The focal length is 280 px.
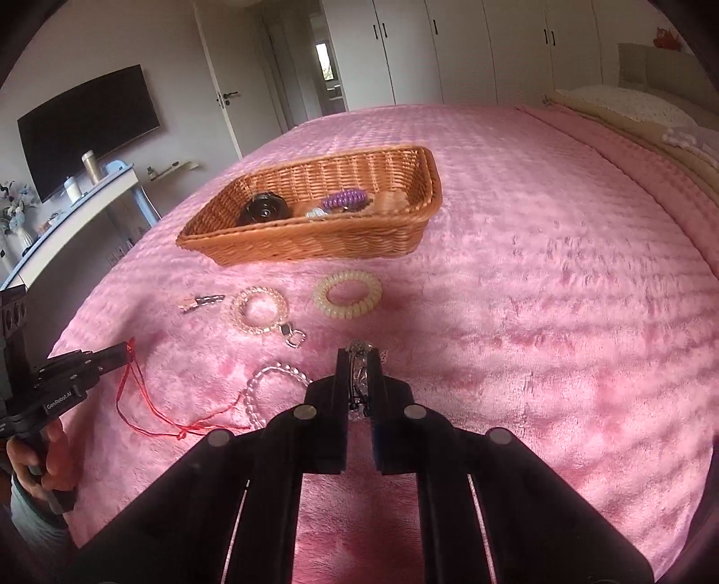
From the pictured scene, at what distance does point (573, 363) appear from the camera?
141mm

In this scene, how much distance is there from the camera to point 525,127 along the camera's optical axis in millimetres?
615

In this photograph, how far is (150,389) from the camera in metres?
0.186

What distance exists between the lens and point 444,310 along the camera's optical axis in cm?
20.0

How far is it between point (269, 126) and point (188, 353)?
2859 mm

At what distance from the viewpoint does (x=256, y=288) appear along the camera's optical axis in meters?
0.261

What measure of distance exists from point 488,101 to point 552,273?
6.603 feet

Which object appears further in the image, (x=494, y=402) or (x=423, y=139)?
(x=423, y=139)

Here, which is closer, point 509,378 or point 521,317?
point 509,378

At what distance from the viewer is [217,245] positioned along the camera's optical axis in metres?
0.246

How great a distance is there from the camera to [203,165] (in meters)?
1.733

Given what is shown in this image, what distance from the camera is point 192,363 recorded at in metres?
0.203

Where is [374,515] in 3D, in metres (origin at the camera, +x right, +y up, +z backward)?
(0.008, -0.113, -0.106)

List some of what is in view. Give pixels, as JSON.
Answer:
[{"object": "silver beaded chain", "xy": [360, 375]}, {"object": "cream coil band", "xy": [348, 294]}, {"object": "wicker basket", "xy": [315, 238]}]

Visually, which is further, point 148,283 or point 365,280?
point 148,283

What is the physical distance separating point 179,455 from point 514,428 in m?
0.219

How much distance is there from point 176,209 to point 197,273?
0.425 m

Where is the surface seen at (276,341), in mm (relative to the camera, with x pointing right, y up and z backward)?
(-64, -38, -207)
